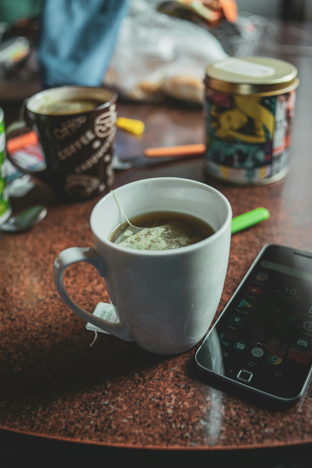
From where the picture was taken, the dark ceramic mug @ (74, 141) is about 52.1 cm away.
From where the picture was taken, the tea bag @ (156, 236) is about 38.6 cm away.
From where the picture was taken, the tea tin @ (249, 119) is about 51.3 cm away.
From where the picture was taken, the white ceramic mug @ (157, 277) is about 34.9 cm away.
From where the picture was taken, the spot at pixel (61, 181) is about 55.1 cm away.
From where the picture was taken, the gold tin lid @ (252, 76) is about 51.5 cm away.
